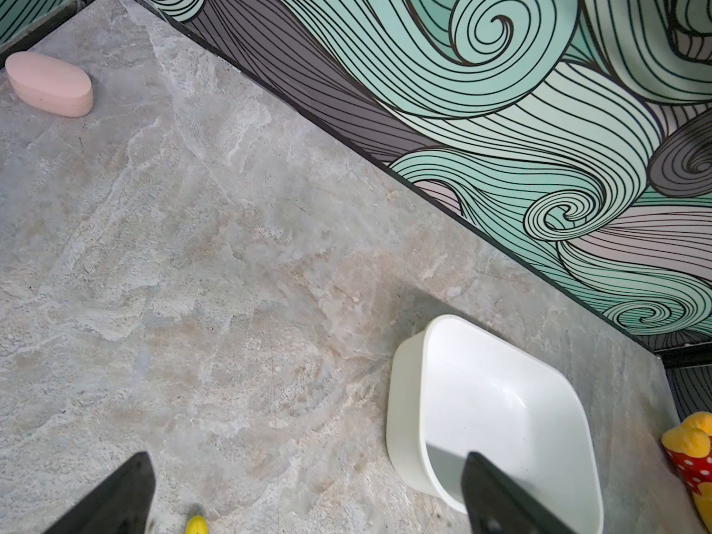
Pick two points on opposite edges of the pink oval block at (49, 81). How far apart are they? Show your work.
Real span ≈ 4.5 cm
Opposite edges: (41, 109), (56, 58)
Apparent span = √((56 − 41)² + (109 − 58)²) = 53 px
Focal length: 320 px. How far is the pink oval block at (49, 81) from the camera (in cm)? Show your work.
Depth = focal length × real span / apparent span = 320 × 4.5 / 53 = 27.2 cm
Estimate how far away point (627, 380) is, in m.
0.57
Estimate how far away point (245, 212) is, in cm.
34.4
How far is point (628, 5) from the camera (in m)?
0.32
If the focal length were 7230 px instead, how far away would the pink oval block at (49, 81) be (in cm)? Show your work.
Depth = focal length × real span / apparent span = 7230 × 4.5 / 53 = 613.9 cm
